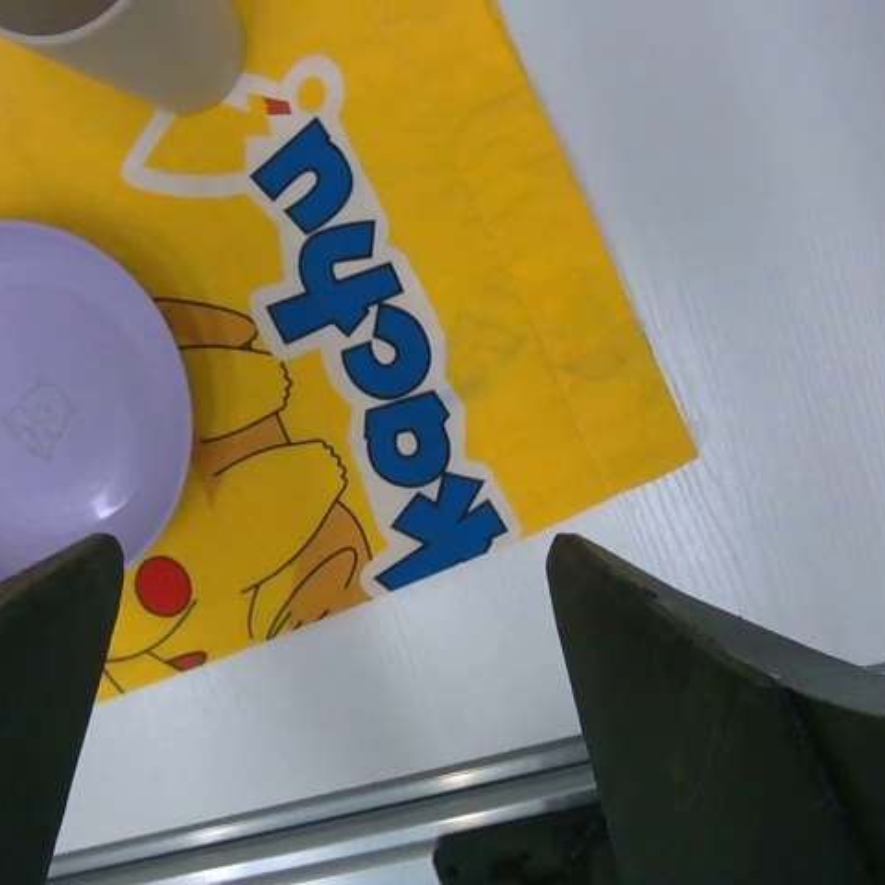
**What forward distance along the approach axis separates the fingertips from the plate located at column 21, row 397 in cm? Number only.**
19.8

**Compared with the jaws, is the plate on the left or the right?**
left

